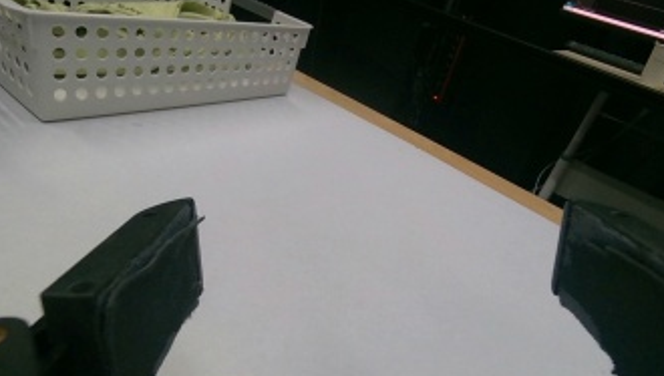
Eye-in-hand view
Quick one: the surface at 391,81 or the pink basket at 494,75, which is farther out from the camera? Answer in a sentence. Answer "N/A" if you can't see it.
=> N/A
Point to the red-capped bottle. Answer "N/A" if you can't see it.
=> N/A
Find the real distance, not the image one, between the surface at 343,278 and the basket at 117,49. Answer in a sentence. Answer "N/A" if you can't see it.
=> The surface at 343,278 and the basket at 117,49 sit about 25.1 cm from each other.
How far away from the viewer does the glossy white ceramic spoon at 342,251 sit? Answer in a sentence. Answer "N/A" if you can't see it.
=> N/A
